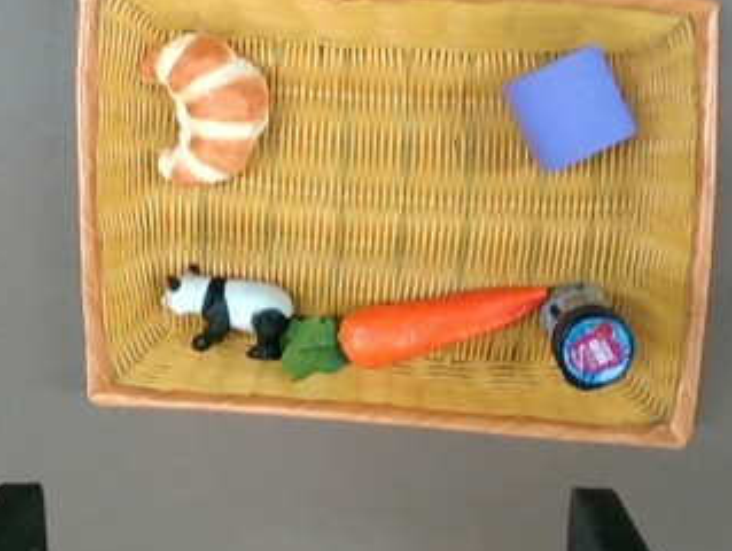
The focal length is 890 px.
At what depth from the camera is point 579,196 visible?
605mm

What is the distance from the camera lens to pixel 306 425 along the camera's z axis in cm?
65.2

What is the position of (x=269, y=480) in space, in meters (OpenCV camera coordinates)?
(-0.070, 0.149, 0.662)

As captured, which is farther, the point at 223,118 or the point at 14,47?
the point at 14,47

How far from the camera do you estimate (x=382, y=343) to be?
1.976 ft

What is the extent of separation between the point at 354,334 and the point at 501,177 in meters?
0.146

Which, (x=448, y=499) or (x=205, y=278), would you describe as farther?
(x=448, y=499)

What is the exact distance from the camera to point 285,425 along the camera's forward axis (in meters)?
0.653

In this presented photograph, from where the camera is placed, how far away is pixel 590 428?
578mm

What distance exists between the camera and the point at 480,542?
0.661 meters

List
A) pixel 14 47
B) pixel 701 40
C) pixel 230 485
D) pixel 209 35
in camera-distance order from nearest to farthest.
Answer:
pixel 701 40 → pixel 209 35 → pixel 14 47 → pixel 230 485

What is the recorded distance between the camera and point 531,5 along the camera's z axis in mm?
533

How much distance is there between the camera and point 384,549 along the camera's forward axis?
66.7 centimetres

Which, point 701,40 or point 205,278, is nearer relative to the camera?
point 701,40

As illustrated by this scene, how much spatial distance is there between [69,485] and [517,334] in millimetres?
348

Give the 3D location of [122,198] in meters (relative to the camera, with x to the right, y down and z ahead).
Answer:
(-0.164, -0.052, 0.598)

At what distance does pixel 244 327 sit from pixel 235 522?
0.160 meters

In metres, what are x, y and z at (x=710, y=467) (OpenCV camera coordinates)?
(0.244, 0.135, 0.641)

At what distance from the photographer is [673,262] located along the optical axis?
0.569 m

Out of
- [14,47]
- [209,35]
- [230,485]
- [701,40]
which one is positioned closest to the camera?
[701,40]

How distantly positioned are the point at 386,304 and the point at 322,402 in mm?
81

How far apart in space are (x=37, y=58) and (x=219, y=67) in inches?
5.80
